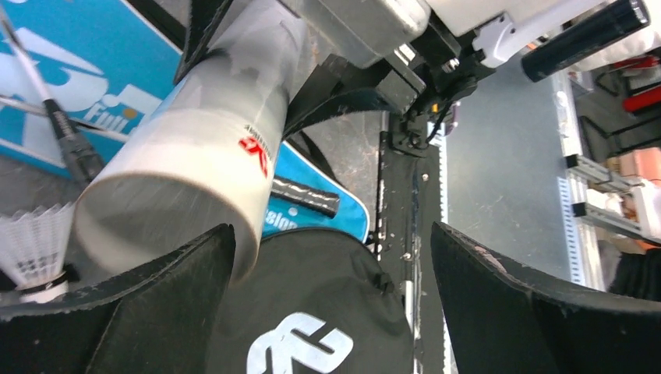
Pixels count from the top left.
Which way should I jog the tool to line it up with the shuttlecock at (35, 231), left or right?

left

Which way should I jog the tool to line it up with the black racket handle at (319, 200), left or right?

left

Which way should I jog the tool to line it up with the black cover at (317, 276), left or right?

left

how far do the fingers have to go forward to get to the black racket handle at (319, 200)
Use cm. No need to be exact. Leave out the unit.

15

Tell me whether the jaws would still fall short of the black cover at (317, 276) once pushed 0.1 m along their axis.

no

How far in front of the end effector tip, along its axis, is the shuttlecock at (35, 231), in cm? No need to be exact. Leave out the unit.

5

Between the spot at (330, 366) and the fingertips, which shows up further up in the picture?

the fingertips

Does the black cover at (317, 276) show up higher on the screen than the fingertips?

no

